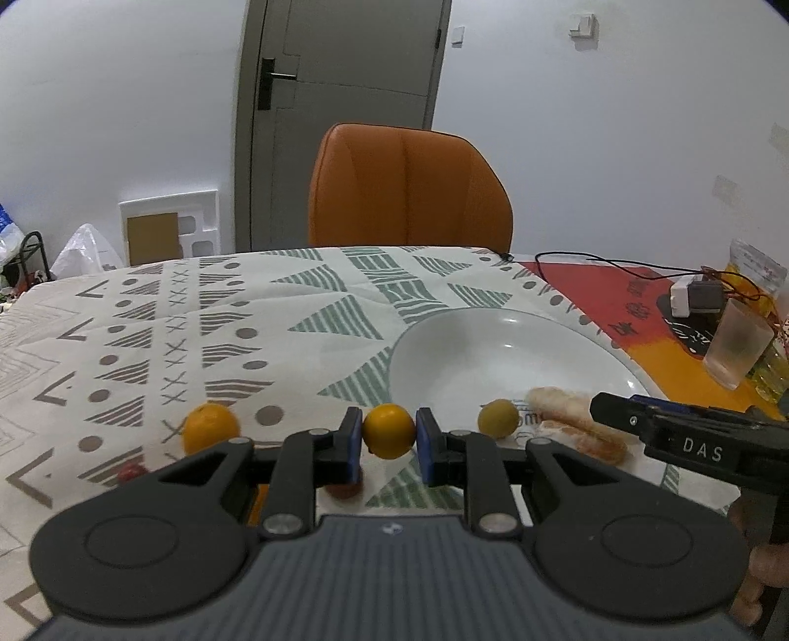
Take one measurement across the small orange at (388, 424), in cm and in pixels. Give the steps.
Physical size: about 2.1 cm
Edges: (388, 403), (388, 459)
Size in the image = 459 - 403 = 56 px
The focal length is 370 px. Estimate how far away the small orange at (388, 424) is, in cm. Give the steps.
Distance from the camera = focal length * physical size / size in the image = 370 * 2.1 / 56 = 13.9 cm
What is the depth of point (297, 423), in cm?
22.1
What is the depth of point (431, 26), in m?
1.261
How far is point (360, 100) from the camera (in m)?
1.385
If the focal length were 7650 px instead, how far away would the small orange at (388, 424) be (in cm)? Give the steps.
Distance from the camera = focal length * physical size / size in the image = 7650 * 2.1 / 56 = 286.9 cm
